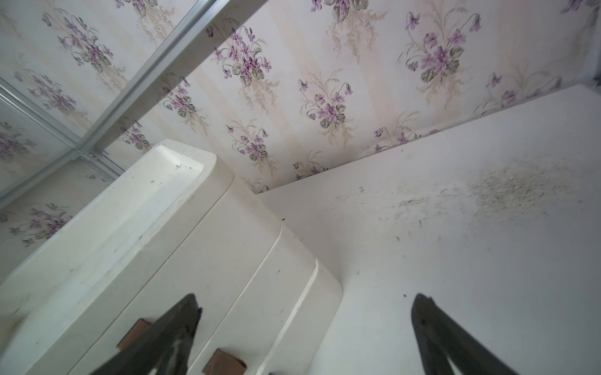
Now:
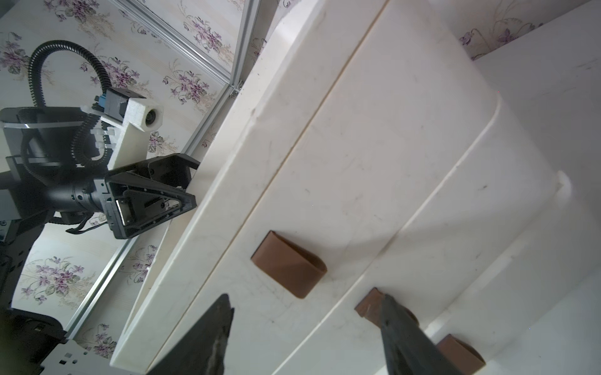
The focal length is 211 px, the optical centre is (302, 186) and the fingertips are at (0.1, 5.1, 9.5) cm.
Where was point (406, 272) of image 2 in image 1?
[237, 334]
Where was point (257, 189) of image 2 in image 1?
[135, 289]
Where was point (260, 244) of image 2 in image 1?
[128, 332]
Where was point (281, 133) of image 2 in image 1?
[159, 252]
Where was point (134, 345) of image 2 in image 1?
out of view
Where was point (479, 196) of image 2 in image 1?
[276, 276]
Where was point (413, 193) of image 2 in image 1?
[240, 281]
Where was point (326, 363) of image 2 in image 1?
out of view
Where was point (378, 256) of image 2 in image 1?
[220, 323]
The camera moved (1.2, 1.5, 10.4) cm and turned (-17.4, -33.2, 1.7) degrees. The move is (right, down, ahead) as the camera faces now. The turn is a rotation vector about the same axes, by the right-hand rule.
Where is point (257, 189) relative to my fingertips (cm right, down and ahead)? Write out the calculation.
Same point in image 1: (135, 289)
Lens distortion: small
Corrected for the turn = (135, 289) rotated by (17.4, 33.2, -1.7) degrees = (291, 206)
Parallax in x = 291 - 257 = 34 px
Pixels from centre = 291 - 302 = -11 px
Depth = (focal length * move right - pixels from centre * move ahead) / parallax = (211 * 1.2 - (-11) * 10.4) / 34 = (253.2 - (-114.4)) / 34 = 367.6 / 34 = 10.8 cm
Right of the camera = (x - centre x) * depth / focal length = (257 - 302) * 10.8 / 211 = -2.3 cm
Down from the camera = (y - centre y) * depth / focal length = (189 - 186) * 10.8 / 211 = 0.2 cm
Offset = (right, down, depth) - fingertips = (-2.3, 0.2, 10.8) - (0.1, 5.1, 9.5) = (-2.4, -4.9, 1.3) cm
Would closing now pinch that exact spot? no
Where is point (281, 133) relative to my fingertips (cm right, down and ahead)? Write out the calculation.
Same point in image 1: (159, 252)
Lens distortion: small, but non-square pixels can throw off triangulation
Depth: about 9.9 cm
Right of the camera: about -1.0 cm
Down from the camera: about -2.3 cm
Offset = (right, down, depth) - fingertips = (-1.0, -2.3, 9.9) - (0.1, 5.1, 9.5) = (-1.1, -7.4, 0.4) cm
Would closing now pinch that exact spot? no
